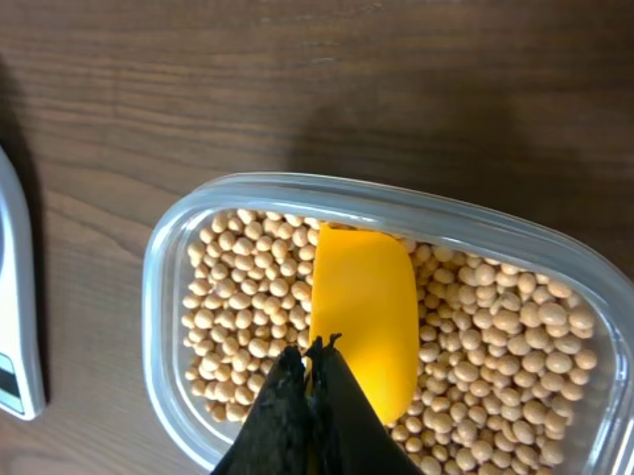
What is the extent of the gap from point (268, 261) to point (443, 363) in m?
0.07

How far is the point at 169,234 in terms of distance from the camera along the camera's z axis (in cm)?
14.8

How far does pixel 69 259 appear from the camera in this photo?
10.60 inches

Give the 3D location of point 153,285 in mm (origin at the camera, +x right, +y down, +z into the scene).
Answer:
(-60, 18, 154)

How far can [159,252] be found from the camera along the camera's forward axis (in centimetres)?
15.0

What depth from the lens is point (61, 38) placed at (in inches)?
9.11

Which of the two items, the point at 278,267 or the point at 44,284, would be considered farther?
the point at 44,284

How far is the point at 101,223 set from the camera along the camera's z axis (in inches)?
9.96

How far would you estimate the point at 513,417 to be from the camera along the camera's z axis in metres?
0.14

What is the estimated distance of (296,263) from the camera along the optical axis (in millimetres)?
153

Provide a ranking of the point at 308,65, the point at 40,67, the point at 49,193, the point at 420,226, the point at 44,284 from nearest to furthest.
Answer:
the point at 420,226 → the point at 308,65 → the point at 40,67 → the point at 49,193 → the point at 44,284

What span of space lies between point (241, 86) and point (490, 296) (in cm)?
14.4

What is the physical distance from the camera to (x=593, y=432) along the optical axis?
12.5cm

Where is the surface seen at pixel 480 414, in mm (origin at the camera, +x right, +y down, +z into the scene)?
(56, 61, 150)

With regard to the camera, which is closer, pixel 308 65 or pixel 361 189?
pixel 361 189

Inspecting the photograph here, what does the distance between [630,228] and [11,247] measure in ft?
1.05

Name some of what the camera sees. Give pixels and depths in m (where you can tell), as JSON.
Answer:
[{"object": "beans", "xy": [241, 304], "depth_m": 0.158}, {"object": "yellow scoop", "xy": [366, 310], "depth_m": 0.118}, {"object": "clear tub", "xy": [171, 238]}]

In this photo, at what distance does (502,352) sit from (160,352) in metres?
0.12
